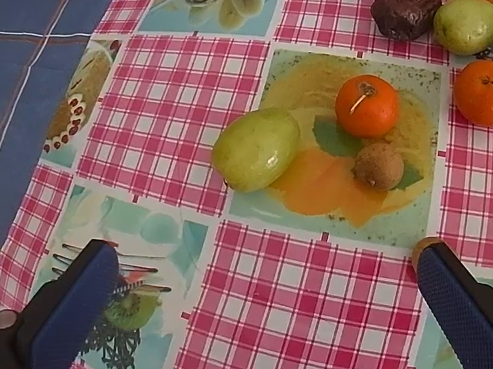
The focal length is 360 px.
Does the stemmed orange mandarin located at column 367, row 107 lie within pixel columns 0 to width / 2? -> no
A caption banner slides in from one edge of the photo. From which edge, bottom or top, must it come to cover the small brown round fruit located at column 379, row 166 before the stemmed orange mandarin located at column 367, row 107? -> bottom
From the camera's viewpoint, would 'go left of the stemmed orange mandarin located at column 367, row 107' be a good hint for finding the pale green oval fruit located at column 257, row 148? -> yes
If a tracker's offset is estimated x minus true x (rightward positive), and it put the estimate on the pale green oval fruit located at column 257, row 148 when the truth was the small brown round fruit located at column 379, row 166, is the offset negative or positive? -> negative
